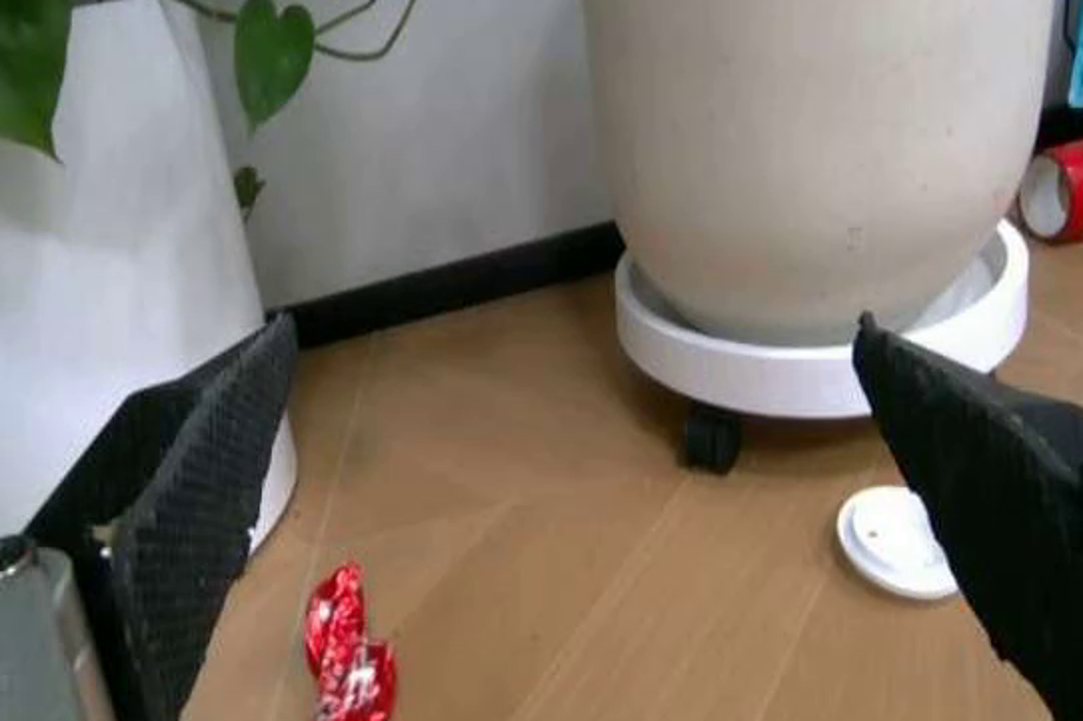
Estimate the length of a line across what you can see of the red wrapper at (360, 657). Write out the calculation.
True size ≈ 6.4 cm
Endpoints: (309, 661), (392, 655)
Apparent size = sqrt((392 - 309)^2 + (661 - 655)^2) = 83 px
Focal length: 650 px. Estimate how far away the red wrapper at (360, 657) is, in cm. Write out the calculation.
Distance = focal length * true size / apparent size = 650 * 6.4 / 83 = 50.1 cm
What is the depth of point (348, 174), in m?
0.990
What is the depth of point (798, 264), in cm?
53.5
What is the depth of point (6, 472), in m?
0.529
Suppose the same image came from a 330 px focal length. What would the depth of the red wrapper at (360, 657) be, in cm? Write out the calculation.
Distance = focal length * true size / apparent size = 330 * 6.4 / 83 = 25.4 cm
